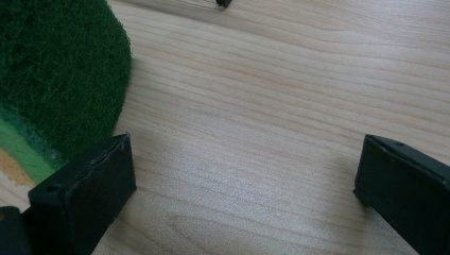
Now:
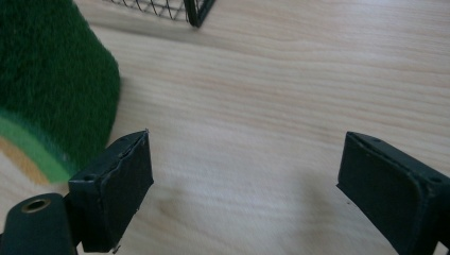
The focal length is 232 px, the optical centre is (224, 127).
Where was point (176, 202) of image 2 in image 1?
[194, 219]
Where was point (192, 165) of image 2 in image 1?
[215, 172]
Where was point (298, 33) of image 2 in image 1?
[344, 22]
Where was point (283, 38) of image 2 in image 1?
[327, 27]
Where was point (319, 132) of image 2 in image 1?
hidden
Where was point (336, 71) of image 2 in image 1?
[391, 71]
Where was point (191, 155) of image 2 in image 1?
[214, 160]
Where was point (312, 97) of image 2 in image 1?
[363, 99]
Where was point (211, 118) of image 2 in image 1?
[240, 116]
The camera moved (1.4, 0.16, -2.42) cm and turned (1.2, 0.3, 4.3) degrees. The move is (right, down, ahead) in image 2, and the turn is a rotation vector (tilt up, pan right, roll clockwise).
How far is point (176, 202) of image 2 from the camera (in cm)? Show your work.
Same point in image 1: (194, 219)
Lens distortion: small
Without the rotation = (194, 219) rotated by (-1.2, -0.3, -4.3) degrees = (200, 227)
Disparity in y = 227 − 202 = 25 px
Pixels from centre = 227 − 127 = 100 px
Depth = (focal length × move down − pixels from centre × move ahead) / disparity = (232 × 0.16 − 100 × (-2.42)) / 25 = (37.12 − (-242)) / 25 = 279.12 / 25 = 11.2 cm
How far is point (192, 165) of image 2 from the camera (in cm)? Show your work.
Same point in image 1: (215, 172)
Lens distortion: small
Without the rotation = (215, 172) rotated by (-1.2, -0.3, -4.3) degrees = (217, 178)
Disparity in x = 217 − 192 = 25 px
Pixels from centre = 217 − 224 = -7 px
Depth = (focal length × move right − pixels from centre × move ahead) / disparity = (232 × 1.4 − (-7) × (-2.42)) / 25 = (324.8 − 16.94) / 25 = 307.86 / 25 = 12.3 cm
